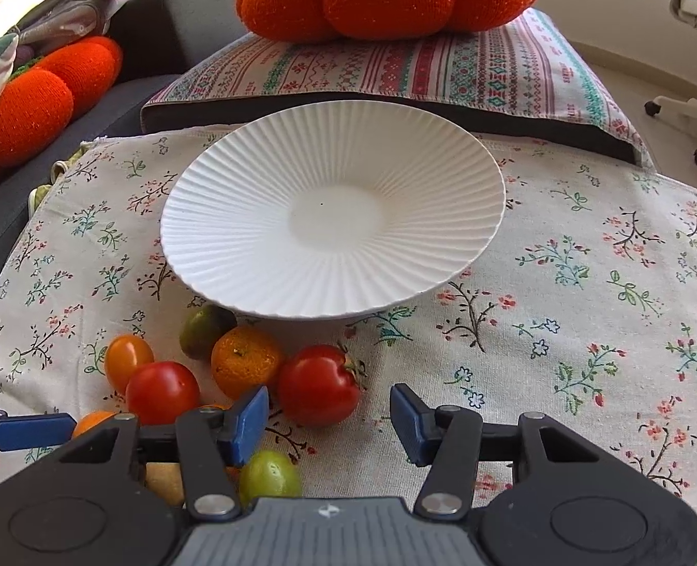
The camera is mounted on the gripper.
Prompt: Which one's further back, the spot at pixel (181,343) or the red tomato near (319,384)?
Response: The spot at pixel (181,343) is further away.

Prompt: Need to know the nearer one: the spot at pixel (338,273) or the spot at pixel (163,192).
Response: The spot at pixel (338,273) is the nearer one.

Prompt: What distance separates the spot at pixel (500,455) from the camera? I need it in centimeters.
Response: 8.6 centimetres, roughly.

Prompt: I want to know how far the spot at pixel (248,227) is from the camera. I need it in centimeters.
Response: Depth: 24.7 centimetres.

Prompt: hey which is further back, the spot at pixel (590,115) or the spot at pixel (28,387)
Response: I think the spot at pixel (590,115).

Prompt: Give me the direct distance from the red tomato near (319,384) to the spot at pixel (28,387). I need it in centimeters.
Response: Just about 22.2 centimetres.

